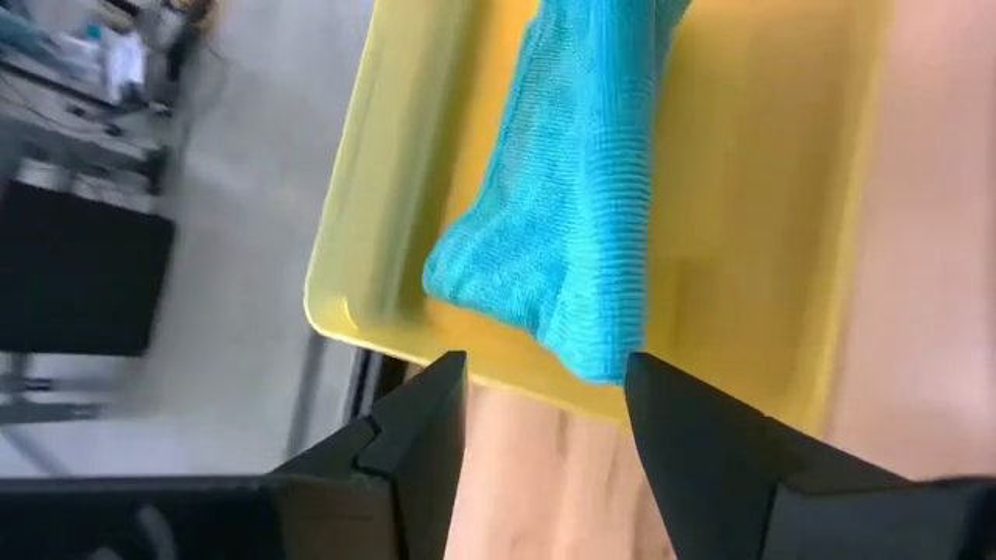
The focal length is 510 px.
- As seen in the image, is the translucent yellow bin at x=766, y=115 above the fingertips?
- yes
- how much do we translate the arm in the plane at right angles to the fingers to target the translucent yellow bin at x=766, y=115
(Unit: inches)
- right by 3.5 inches, then up by 2.0 inches
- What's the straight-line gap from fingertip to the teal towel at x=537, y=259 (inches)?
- 3.5 inches
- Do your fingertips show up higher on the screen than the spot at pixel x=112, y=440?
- yes
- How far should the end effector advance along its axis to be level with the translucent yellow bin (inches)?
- 4.1 inches
